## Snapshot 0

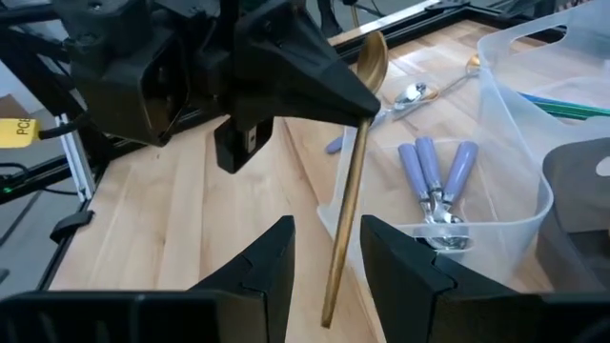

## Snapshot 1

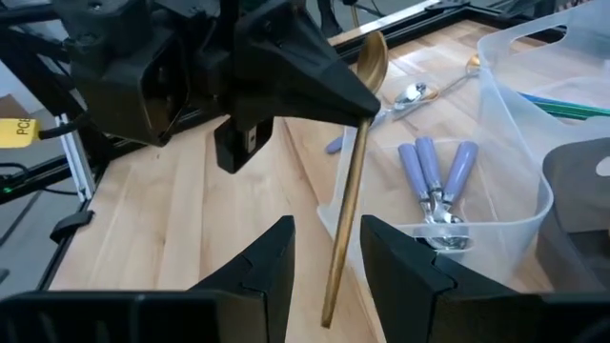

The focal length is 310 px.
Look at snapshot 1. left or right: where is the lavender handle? Right.
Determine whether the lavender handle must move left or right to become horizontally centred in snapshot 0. Left.
